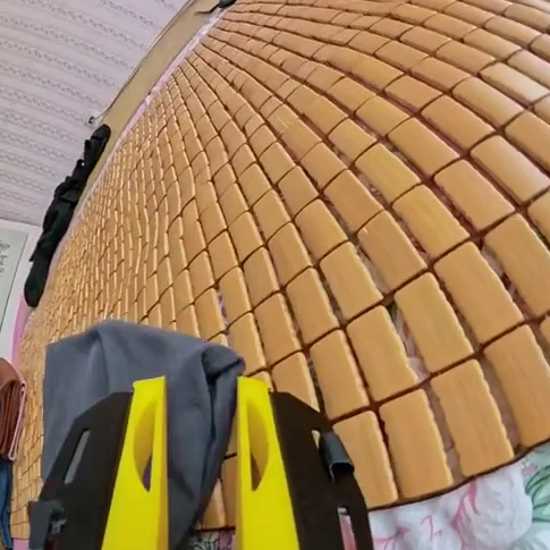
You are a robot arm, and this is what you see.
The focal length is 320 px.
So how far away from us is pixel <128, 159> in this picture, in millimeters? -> Approx. 614 millimeters
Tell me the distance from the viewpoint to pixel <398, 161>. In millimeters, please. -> Approx. 166 millimeters
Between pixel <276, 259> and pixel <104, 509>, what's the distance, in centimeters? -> Approx. 16.5 centimeters
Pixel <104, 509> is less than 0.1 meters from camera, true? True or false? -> True
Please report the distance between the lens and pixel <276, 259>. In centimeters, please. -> Approx. 19.8 centimeters
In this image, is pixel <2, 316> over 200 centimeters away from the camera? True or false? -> False
